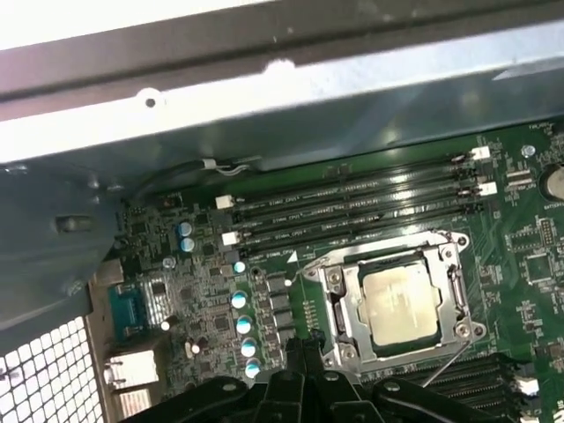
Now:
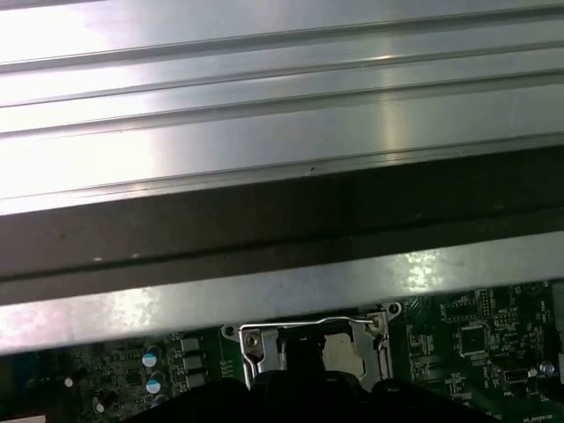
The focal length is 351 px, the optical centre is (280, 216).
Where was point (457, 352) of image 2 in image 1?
[525, 279]
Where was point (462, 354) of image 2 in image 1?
[530, 282]
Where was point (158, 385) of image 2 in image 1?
[248, 325]
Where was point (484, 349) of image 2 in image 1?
[550, 276]
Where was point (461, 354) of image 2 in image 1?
[529, 282]
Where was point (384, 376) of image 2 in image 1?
[460, 305]
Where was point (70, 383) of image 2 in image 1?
[166, 327]
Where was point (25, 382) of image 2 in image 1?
[123, 329]
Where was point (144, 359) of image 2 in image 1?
[234, 301]
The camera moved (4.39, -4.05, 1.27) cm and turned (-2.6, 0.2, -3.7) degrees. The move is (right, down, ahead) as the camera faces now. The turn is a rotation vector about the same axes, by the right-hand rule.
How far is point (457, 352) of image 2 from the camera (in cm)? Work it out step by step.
Match in image 1: (525, 279)
Lens distortion: small
With the camera's turn undone = (525, 279) rotated by (2.6, -0.2, 3.7) degrees = (517, 278)
Disparity in y = 278 - 352 = -74 px
Pixels from centre = 278 - 216 = 62 px
Depth = (focal length * move down - pixels from centre * move ahead) / disparity = (351 * (-4.05) - 62 * 1.27) / (-74) = (-1421.55 - 78.74) / (-74) = -1500.29 / (-74) = 20.3 cm
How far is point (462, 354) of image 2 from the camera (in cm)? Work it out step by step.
Match in image 1: (530, 282)
Lens distortion: small
With the camera's turn undone = (530, 282) rotated by (2.6, -0.2, 3.7) degrees = (522, 281)
Disparity in y = 281 - 354 = -73 px
Pixels from centre = 281 - 216 = 65 px
Depth = (focal length * move down - pixels from centre * move ahead) / disparity = (351 * (-4.05) - 65 * 1.27) / (-73) = (-1421.55 - 82.55) / (-73) = -1504.1 / (-73) = 20.6 cm
